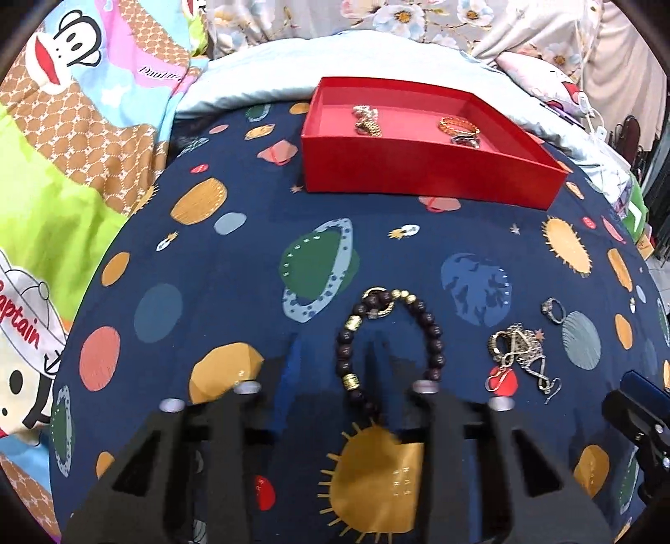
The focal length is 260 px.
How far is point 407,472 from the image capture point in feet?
0.285

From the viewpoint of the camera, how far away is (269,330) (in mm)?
130

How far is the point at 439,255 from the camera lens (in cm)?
15.7

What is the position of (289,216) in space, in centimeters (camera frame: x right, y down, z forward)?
(-3.3, -3.9, 17.9)

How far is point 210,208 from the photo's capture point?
0.620 ft

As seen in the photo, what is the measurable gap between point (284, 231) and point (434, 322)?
0.364 ft

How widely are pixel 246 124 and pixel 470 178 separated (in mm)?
294

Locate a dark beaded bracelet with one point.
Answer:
(387, 339)

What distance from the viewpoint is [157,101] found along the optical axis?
0.284 meters

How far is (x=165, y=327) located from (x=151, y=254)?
0.070 meters

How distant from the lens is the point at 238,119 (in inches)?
12.44

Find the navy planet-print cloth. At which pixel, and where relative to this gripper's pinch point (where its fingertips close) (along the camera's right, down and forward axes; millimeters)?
(235, 268), offset (-62, -37, 23)

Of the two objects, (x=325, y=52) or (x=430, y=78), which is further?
(x=325, y=52)

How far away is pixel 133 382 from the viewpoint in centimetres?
10.5

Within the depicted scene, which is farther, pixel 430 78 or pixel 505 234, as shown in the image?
pixel 430 78

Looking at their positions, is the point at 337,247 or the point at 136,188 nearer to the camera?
the point at 337,247

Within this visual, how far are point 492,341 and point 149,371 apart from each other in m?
0.196

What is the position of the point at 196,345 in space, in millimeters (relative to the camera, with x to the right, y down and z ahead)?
(-76, 40, 123)

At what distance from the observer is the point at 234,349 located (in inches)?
4.84
